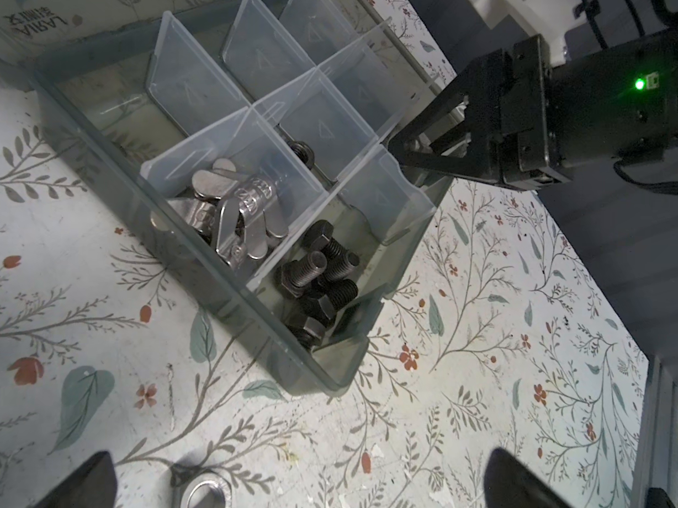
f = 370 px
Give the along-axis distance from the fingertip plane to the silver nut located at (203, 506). 1.7 inches in the pointing direction.
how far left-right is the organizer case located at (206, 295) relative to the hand Approximately 1.8 inches left.
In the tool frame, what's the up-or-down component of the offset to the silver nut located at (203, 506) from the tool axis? Approximately 3.2 inches down.
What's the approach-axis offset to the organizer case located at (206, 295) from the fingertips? The organizer case located at (206, 295) is 4.1 inches ahead.
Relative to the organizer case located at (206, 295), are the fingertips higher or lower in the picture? The fingertips are lower in the picture.
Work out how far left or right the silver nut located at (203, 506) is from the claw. 1.7 inches left to line up with the silver nut located at (203, 506).
